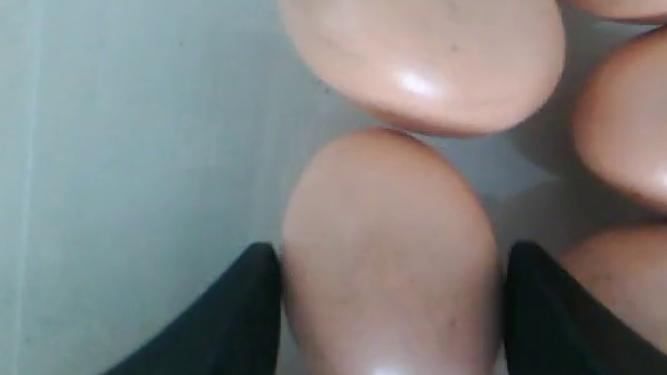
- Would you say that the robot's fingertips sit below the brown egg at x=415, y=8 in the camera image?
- yes
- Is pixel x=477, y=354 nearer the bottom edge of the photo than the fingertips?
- yes
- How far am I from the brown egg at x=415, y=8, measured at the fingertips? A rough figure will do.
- 54 millimeters
